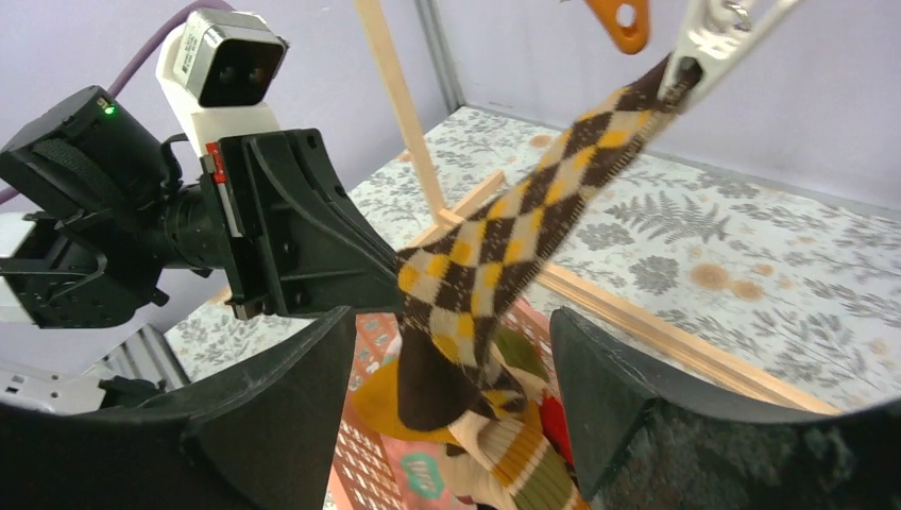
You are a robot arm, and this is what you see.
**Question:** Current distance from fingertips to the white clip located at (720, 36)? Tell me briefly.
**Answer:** Estimated at 11.8 cm.

